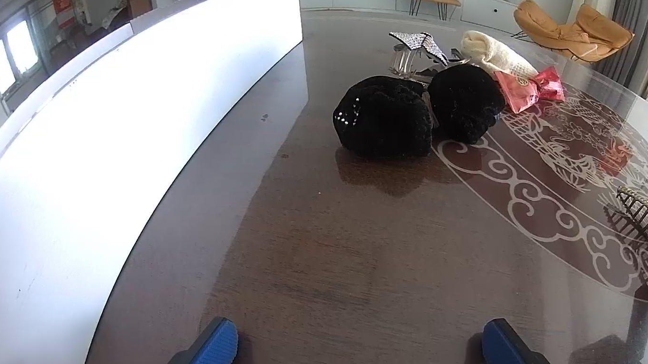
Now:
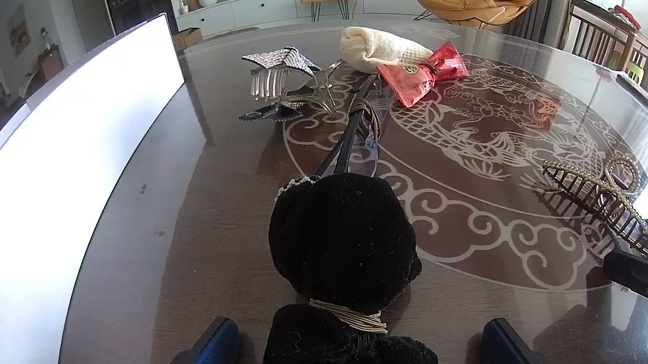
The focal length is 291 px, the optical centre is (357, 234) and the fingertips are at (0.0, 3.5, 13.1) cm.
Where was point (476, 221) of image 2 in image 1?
[562, 216]
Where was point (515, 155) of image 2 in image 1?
[596, 176]
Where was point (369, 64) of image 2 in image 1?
[486, 67]
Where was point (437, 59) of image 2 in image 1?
[542, 79]
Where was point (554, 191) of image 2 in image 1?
[622, 214]
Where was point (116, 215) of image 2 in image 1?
[232, 133]
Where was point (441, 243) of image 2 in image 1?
[535, 224]
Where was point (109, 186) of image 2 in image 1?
[226, 108]
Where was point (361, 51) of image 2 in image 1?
[481, 54]
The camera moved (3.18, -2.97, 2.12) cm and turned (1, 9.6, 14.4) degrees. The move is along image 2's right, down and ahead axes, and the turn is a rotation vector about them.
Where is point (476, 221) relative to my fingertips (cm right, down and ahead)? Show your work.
Same point in image 1: (562, 216)
Lens distortion: too large to triangulate
Estimated depth ≈ 14.7 cm
Right of the camera ≈ 6.4 cm
Down from the camera ≈ -0.7 cm
From the fingertips = (right, down, depth) - fingertips = (6.4, -0.7, 14.7) - (0.0, 3.5, 13.1) = (6.4, -4.2, 1.6) cm
Between the fingers? no
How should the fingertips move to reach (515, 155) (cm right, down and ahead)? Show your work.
Same point in image 1: (596, 176)
Lens distortion: too large to triangulate
Estimated depth ≈ 18.2 cm
Right of the camera ≈ 11.4 cm
Down from the camera ≈ -5.8 cm
From the fingertips = (right, down, depth) - fingertips = (11.4, -5.8, 18.2) - (0.0, 3.5, 13.1) = (11.4, -9.3, 5.1) cm
Between the fingers? no
